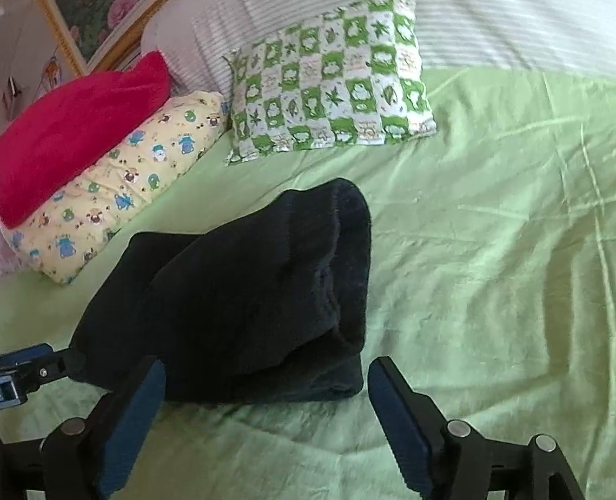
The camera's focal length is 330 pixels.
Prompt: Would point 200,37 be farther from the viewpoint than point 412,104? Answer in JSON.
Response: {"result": true}

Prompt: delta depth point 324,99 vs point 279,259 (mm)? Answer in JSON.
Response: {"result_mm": 241}

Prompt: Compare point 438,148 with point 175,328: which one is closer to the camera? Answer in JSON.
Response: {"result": "point 175,328"}

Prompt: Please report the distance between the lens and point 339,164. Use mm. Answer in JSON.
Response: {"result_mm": 404}

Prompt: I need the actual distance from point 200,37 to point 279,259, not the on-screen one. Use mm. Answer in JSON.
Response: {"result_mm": 582}

